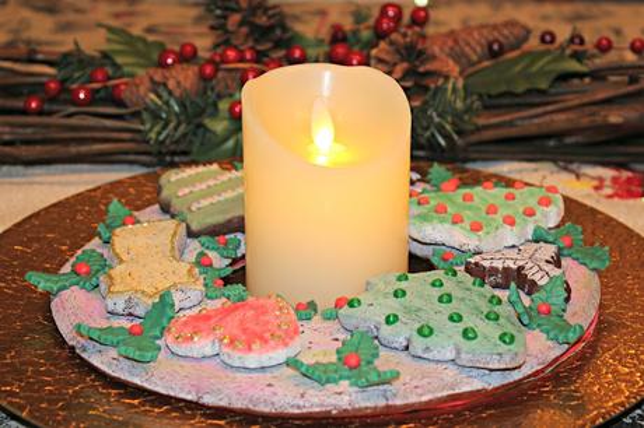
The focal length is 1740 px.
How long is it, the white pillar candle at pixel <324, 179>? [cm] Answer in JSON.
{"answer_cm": 11.6}
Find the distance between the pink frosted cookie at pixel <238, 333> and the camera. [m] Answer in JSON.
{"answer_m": 0.793}
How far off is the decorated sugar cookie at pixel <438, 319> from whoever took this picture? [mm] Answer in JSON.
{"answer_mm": 804}
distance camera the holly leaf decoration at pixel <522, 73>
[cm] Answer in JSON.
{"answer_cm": 116.1}
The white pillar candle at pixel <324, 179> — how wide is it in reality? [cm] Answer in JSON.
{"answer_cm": 7.9}
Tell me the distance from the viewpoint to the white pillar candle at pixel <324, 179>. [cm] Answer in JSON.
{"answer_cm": 82.3}
